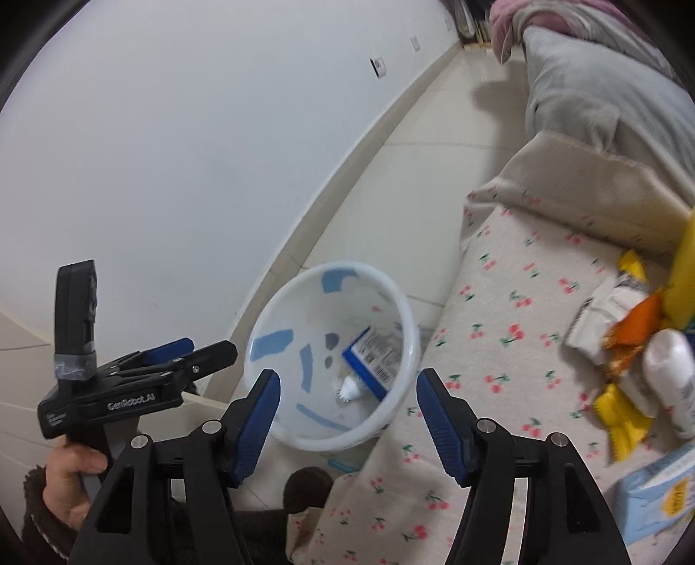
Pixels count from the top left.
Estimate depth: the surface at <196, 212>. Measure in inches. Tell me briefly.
Looks like 19.1 inches.

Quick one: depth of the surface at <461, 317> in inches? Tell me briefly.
7.3 inches from the camera.

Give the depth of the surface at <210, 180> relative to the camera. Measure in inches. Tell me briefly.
Roughly 19.0 inches from the viewpoint.

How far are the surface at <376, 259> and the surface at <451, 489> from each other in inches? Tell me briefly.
I get 22.5 inches.

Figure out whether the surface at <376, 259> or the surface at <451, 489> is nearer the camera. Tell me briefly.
Pretty sure it's the surface at <451, 489>.

